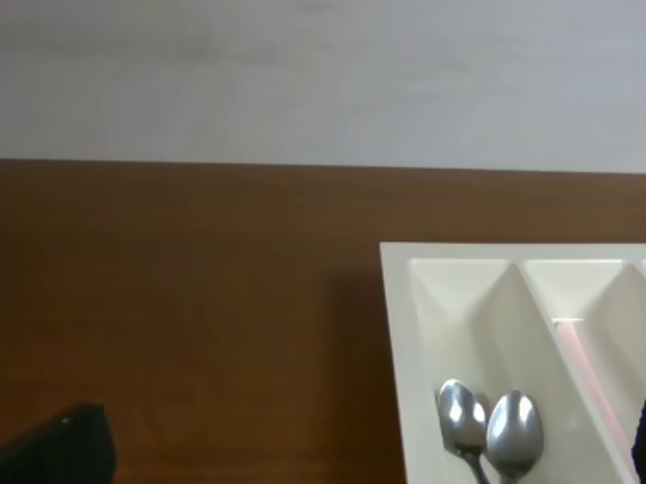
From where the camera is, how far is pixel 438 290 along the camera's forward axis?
37.5cm

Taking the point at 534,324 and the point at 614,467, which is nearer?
the point at 614,467

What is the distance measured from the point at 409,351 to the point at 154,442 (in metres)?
0.145

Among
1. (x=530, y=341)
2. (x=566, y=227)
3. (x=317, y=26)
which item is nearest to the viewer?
(x=530, y=341)

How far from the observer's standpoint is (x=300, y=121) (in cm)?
59.7

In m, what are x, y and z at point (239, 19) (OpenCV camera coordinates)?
(-0.081, -0.220, 0.552)

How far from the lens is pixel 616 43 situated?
53.7 cm

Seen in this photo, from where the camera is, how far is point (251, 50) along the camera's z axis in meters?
0.565

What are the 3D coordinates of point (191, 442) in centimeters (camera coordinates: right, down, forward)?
(-6.9, 10.7, 30.5)

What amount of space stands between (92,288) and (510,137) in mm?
436

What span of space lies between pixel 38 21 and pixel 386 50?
1.121 ft

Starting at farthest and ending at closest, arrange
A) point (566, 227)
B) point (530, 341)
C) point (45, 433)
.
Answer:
point (566, 227) → point (530, 341) → point (45, 433)

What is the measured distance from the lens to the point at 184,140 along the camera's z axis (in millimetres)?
614

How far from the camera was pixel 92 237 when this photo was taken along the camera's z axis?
0.490 meters

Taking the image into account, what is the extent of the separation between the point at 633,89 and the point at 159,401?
544 millimetres

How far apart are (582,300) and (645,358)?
59 millimetres

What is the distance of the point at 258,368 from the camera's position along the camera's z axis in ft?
1.156

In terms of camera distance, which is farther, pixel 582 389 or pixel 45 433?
pixel 582 389

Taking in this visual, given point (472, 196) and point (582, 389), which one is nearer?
point (582, 389)

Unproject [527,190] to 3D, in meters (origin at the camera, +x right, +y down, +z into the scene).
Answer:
(0.216, -0.055, 0.565)

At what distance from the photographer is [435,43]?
55.0 cm

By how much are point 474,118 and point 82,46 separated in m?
0.408

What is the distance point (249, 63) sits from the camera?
1.876ft
